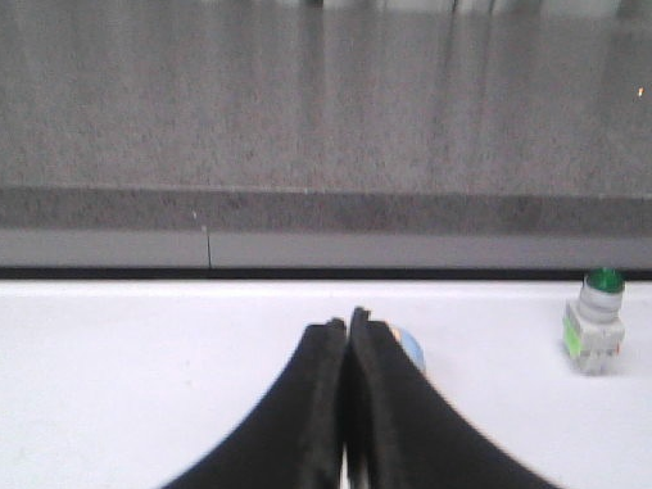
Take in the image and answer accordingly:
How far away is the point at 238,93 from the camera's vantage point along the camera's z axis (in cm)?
65.5

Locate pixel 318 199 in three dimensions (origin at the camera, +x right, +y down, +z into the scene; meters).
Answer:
(-0.005, -0.035, 0.490)

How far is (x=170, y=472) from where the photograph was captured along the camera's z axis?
0.389 meters

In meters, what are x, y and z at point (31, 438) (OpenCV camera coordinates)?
(-0.183, 0.120, 0.407)

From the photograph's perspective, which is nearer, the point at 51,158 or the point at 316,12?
the point at 51,158

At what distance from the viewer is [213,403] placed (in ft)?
1.421

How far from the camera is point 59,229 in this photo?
50.0cm

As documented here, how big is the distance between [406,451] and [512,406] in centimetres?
39.4

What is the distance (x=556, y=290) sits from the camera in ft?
1.794

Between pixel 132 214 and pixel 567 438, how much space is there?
35.2 centimetres

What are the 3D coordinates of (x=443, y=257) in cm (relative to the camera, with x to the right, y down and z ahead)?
(10.2, 1.1, 54.2)

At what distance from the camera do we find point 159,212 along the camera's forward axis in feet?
1.619

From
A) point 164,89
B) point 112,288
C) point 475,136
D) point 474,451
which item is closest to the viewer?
point 474,451

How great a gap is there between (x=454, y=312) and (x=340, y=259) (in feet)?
0.347

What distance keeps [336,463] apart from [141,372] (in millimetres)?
393

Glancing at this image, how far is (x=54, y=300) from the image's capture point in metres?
0.515

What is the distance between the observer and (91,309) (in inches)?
20.01

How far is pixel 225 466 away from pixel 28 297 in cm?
50.0

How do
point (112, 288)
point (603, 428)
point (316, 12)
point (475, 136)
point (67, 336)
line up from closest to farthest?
point (603, 428)
point (67, 336)
point (112, 288)
point (475, 136)
point (316, 12)

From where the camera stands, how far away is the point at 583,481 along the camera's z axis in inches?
15.40

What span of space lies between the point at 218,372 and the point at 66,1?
74.7 cm

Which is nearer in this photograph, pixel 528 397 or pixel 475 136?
pixel 528 397
